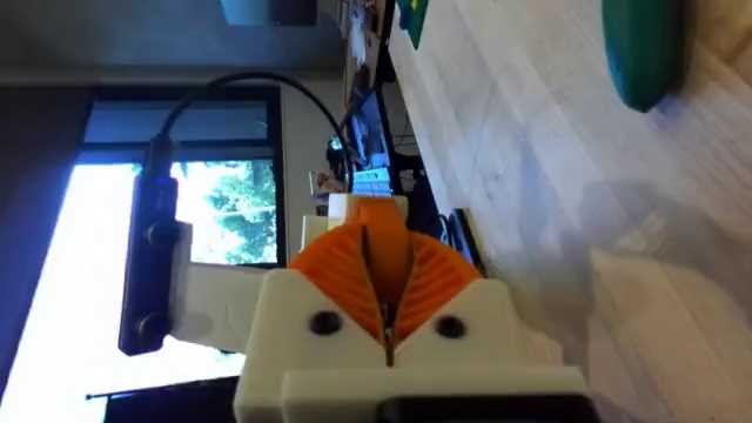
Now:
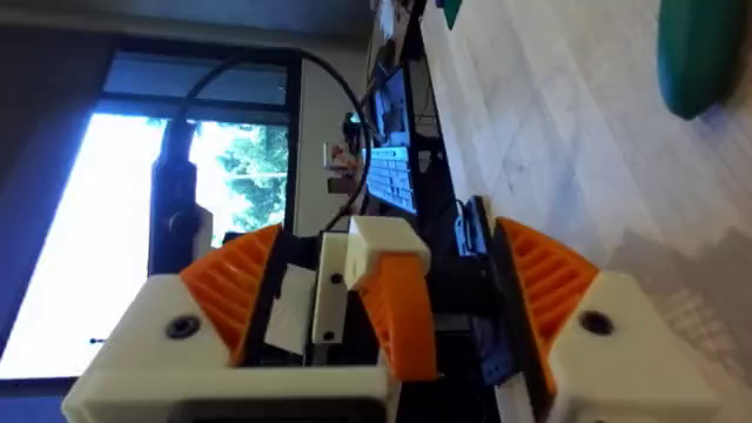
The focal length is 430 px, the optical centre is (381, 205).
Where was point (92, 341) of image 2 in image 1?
[88, 397]
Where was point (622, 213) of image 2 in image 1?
[596, 212]
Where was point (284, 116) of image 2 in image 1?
[268, 150]
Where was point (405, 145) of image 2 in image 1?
[386, 165]
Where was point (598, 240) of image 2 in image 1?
[578, 242]
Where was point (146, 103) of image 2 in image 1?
[127, 150]
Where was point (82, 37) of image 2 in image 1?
[60, 91]
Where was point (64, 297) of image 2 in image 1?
[57, 356]
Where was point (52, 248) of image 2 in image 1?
[41, 306]
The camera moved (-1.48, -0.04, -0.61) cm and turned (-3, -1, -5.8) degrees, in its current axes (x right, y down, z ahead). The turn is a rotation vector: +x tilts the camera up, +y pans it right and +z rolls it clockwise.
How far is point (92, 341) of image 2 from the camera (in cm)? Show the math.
Same point in image 1: (88, 397)
Lens distortion: small
With the camera's turn undone = (88, 397) rotated by (3, 1, 5.8) degrees = (88, 340)
Shift in x = 88 - 92 = -4 px, too small to triangulate
Depth by eye ≈ 264.2 cm
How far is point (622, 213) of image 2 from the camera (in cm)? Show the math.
Same point in image 1: (596, 212)
Lens distortion: small
With the camera's turn undone = (596, 212) rotated by (3, 1, 5.8) degrees = (605, 212)
Shift in x = 605 - 622 = -17 px
Pixels from centre = 605 - 381 = 224 px
Depth = (focal length * move right - pixels from centre * move ahead) / shift = (430 * (-1.48) - 224 * (-0.61)) / (-17) = (-636.4 - (-136.64)) / (-17) = -499.76 / (-17) = 29.4 cm
